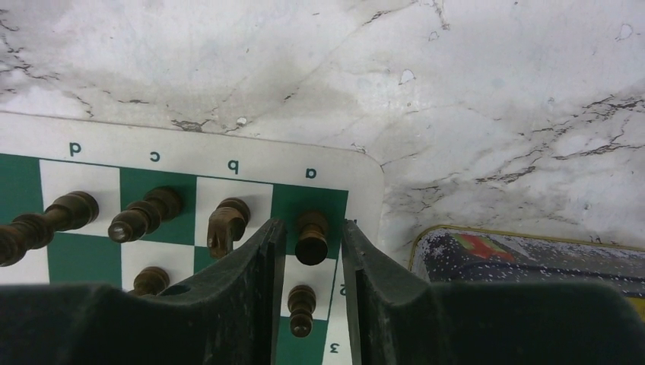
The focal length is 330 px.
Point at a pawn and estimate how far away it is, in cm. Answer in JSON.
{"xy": [138, 220], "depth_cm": 12.8}
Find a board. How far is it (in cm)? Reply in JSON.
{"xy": [63, 155], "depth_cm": 15.6}
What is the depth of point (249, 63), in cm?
15.0
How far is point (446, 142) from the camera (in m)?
0.161
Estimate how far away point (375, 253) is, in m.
0.100
